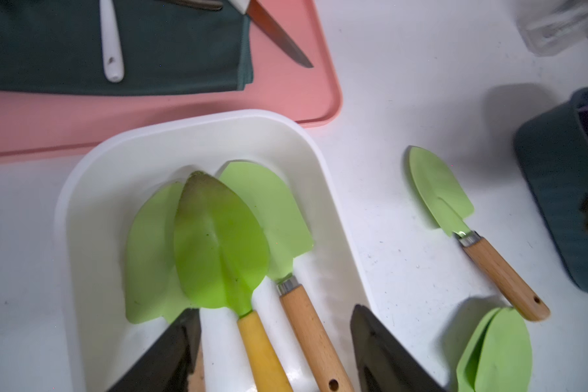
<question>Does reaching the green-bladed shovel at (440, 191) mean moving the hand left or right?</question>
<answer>Right, I think.</answer>
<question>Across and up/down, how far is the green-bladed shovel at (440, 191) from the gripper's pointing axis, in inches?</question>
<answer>It's 7.6in right and 1.1in down.</answer>
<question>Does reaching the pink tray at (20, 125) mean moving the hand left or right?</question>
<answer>Left, I think.</answer>
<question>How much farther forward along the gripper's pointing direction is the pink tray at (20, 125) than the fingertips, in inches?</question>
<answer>About 4.6in.</answer>
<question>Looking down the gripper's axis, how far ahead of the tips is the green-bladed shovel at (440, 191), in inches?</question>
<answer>About 6.6in.</answer>
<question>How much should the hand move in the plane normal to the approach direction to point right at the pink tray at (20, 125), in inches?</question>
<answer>You'd move 8.1in left and 2.1in up.</answer>
